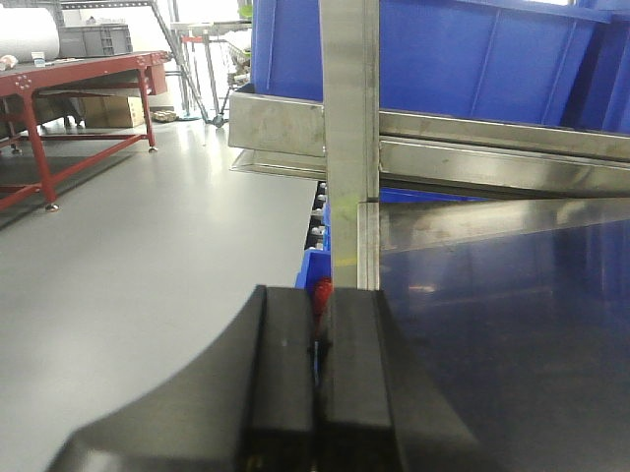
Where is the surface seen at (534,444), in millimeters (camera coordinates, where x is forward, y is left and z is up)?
(269, -124, -126)

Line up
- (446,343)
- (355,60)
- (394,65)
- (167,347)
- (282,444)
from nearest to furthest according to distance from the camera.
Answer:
(282,444) < (446,343) < (355,60) < (394,65) < (167,347)

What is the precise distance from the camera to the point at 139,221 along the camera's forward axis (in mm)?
2630

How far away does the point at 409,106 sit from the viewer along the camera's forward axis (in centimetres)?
68.0

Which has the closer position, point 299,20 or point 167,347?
point 299,20

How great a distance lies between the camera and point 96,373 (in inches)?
60.83

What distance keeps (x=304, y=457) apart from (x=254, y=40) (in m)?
0.68

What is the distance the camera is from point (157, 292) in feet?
6.46

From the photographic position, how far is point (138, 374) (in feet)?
5.09

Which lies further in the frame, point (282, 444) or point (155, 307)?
point (155, 307)

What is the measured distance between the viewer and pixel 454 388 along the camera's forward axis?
31.6cm

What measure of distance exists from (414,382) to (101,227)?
2719 mm

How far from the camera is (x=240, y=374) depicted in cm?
8.1

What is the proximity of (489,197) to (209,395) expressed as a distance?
23.17 inches

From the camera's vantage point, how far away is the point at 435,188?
60.4cm

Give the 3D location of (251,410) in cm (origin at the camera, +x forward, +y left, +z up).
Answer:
(7.4, 0.8, -3.0)

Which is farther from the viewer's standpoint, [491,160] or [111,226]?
[111,226]

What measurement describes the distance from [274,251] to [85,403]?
1087 mm

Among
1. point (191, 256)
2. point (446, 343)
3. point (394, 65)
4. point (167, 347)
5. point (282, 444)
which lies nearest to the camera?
point (282, 444)

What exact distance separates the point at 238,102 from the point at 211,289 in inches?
57.70

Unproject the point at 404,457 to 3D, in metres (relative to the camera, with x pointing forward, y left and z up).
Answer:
(0.065, -0.013, -0.032)

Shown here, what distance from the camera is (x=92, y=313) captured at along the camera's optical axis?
1851mm

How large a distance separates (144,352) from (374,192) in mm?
1312
